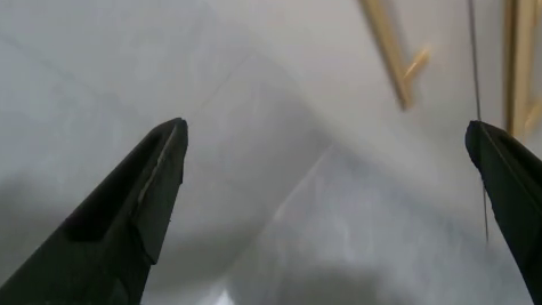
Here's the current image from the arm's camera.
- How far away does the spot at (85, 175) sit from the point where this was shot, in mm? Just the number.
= 590
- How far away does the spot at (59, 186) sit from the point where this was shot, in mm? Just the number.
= 580
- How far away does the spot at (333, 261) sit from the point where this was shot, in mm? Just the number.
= 858
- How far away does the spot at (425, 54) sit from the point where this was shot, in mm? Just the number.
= 229
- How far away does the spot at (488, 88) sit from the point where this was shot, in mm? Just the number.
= 214
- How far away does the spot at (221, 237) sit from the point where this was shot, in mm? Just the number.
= 860
